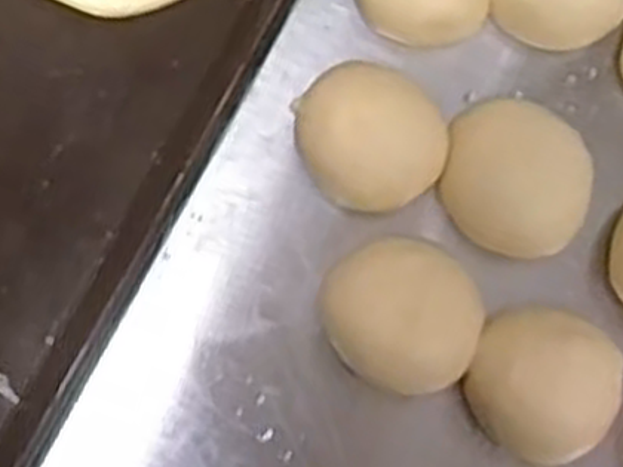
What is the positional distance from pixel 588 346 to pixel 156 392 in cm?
17.6

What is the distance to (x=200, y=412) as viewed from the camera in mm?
470

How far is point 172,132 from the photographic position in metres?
0.483

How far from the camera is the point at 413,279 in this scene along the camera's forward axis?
17.93 inches

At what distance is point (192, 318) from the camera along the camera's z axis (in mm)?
477

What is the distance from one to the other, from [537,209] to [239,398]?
14.8cm

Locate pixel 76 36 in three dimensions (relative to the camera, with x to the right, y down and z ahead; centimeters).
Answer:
(-10.4, -8.7, 48.7)

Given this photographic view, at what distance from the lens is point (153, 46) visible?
488mm

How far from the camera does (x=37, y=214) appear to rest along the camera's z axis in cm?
47.3

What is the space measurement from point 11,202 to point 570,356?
0.779 ft

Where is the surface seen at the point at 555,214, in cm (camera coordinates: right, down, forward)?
(10.1, -0.8, 47.8)

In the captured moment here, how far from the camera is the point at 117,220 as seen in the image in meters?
0.474

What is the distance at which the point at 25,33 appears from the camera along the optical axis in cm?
48.6

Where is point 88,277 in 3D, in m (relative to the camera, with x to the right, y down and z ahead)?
(-0.095, 0.019, 0.470)

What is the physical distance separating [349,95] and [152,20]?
0.324 feet

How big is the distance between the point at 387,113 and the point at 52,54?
150 mm

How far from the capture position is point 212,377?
0.473 meters

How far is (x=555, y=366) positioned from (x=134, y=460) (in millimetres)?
175
